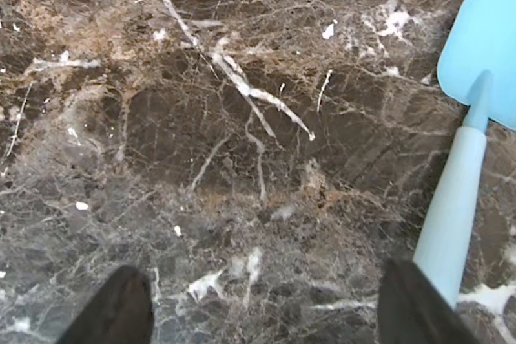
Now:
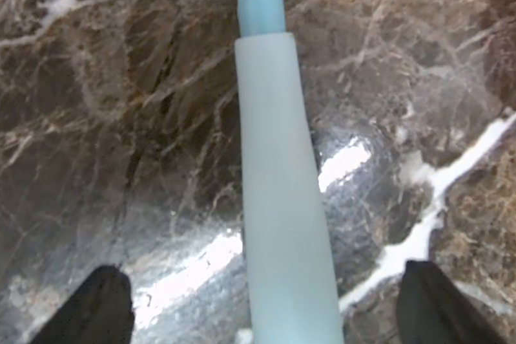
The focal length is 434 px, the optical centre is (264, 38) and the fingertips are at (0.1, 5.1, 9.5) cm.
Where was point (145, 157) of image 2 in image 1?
[392, 150]
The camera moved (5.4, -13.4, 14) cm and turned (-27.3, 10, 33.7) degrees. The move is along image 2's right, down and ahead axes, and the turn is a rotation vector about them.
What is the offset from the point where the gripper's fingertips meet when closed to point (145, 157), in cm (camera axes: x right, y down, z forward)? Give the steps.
Same point in image 1: (392, 150)
Lens distortion: small
Without the rotation = (392, 150) rotated by (27.3, -10, -33.7) degrees = (298, -118)
Disparity in y = -118 - 157 = -275 px
Pixels from centre = -118 - 38 = -156 px
Depth = (focal length * move down - pixels from centre * move ahead) / disparity = (434 * (-13.4) - (-156) * 14) / (-275) = (-5815.6 - (-2184)) / (-275) = -3631.6 / (-275) = 13.2 cm
Right of the camera: about -3.6 cm
Down from the camera: about 3.4 cm
From the fingertips = (right, down, depth) - fingertips = (-3.6, 3.4, 13.2) - (0.1, 5.1, 9.5) = (-3.7, -1.7, 3.7) cm
If I closed now, would that point be between the fingertips? no
